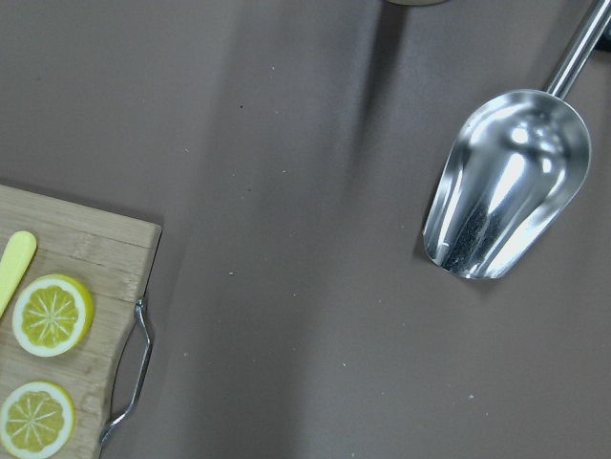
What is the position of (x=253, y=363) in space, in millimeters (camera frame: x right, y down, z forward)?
(-43, 110, 357)

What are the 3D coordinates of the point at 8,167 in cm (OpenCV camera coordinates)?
(-25.9, -5.2, 38.2)

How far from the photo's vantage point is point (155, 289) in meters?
0.37

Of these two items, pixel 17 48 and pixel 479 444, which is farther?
pixel 17 48

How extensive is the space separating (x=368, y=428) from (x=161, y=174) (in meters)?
0.27

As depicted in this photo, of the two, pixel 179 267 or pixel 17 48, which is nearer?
pixel 179 267

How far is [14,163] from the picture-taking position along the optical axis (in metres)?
0.38

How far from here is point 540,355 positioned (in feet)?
1.15

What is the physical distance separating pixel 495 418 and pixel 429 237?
151 millimetres

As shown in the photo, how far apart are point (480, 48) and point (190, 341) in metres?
0.35

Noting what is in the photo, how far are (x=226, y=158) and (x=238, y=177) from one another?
1.9cm

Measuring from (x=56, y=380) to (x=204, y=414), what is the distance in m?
0.12

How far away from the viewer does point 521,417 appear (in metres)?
0.34

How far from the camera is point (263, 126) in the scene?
1.239 ft

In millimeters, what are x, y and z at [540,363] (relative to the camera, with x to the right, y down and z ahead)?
(185, 107, 349)

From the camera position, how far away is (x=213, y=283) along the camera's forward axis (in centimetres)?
36.5

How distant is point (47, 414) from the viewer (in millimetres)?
337

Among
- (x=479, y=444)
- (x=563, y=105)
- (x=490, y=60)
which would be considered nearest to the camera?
(x=563, y=105)

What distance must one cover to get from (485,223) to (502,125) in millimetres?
75

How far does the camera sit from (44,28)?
39.5 cm

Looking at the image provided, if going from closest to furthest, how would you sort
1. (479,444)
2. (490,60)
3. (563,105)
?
(563,105) → (479,444) → (490,60)

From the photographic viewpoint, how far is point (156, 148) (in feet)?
1.24

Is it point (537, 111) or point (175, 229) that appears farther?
point (175, 229)
